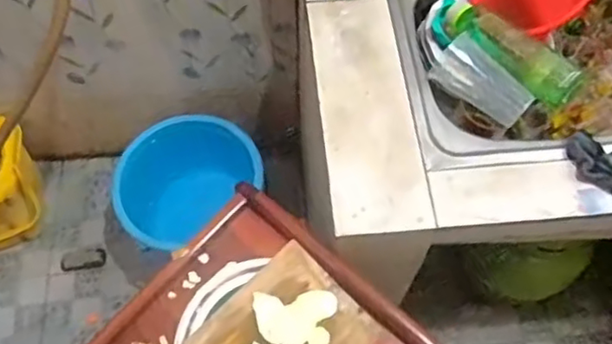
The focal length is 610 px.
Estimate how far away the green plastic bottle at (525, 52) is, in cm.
90.5
